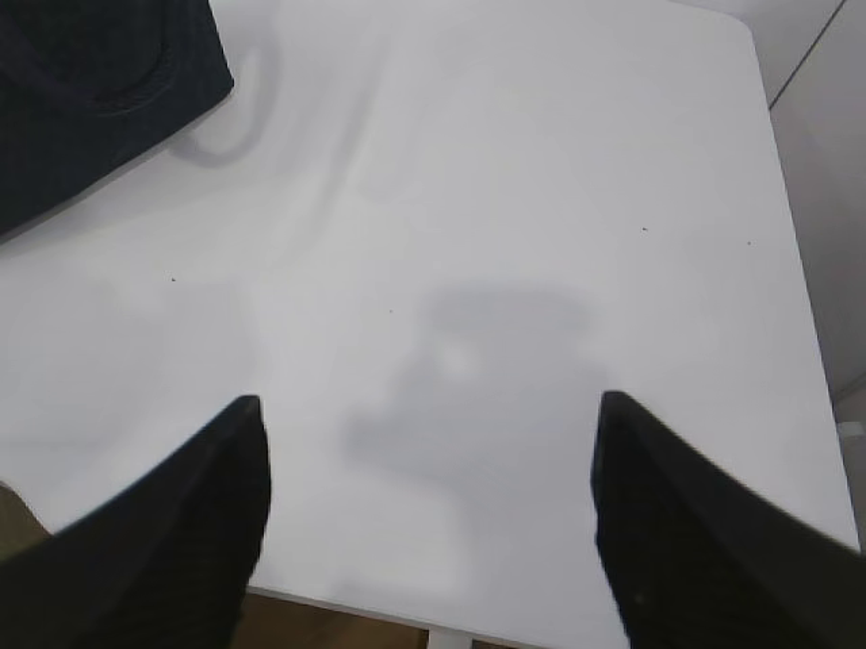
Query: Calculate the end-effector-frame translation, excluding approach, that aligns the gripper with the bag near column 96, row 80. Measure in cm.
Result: Left by 16.7 cm and up by 3.4 cm.
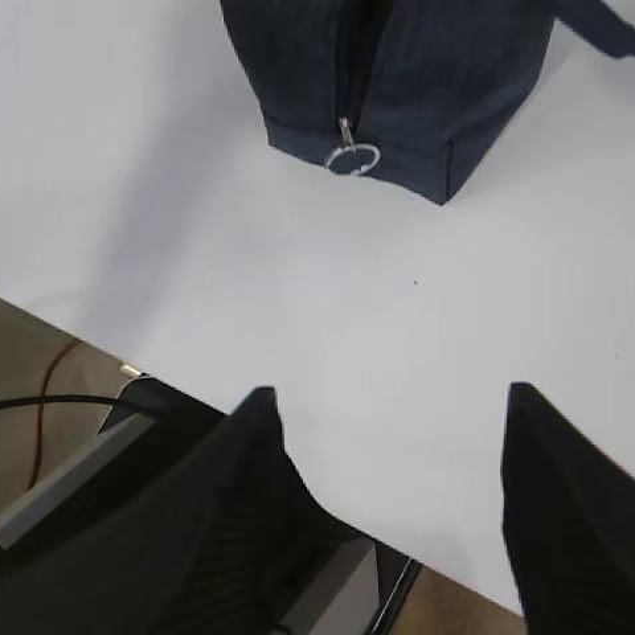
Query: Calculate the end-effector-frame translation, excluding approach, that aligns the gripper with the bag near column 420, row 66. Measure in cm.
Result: Right by 1.5 cm and up by 4.9 cm.
